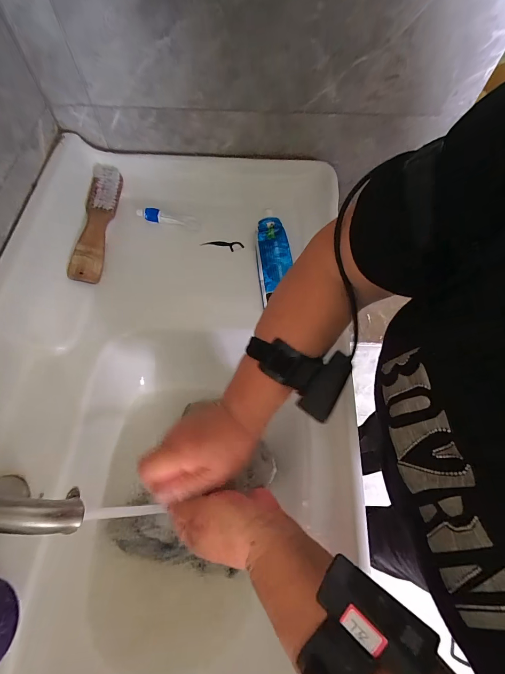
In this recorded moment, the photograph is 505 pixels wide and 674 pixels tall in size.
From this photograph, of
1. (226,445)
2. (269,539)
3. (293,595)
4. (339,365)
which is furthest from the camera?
(339,365)

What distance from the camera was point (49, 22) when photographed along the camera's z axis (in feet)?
1.26

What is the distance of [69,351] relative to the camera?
1.434 feet

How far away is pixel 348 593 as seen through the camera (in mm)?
201

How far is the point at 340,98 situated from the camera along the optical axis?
0.48 m

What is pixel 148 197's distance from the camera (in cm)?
54.6

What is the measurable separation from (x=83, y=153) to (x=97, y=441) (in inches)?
18.02

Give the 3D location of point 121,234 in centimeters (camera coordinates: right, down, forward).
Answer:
(-21.3, -16.7, 51.9)

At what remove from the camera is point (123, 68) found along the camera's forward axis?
428 millimetres

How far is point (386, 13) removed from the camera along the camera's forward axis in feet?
1.31

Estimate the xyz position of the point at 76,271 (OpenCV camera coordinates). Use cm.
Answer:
(-26.0, -9.7, 46.9)

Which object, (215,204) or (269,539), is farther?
(215,204)

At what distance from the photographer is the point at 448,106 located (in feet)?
1.60

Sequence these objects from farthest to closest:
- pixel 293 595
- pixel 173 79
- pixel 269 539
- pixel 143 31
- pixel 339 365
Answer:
pixel 173 79 → pixel 143 31 → pixel 339 365 → pixel 269 539 → pixel 293 595

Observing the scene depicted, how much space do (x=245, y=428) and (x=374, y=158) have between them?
526mm

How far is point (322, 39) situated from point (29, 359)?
574 mm

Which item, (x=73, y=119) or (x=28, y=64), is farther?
(x=73, y=119)

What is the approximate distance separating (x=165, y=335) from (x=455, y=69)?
1.837 ft

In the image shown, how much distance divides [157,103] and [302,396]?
46.5 centimetres

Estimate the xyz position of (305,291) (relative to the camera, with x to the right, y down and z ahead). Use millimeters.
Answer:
(49, -42, 297)

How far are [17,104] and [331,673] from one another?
658 millimetres

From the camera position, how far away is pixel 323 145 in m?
0.54
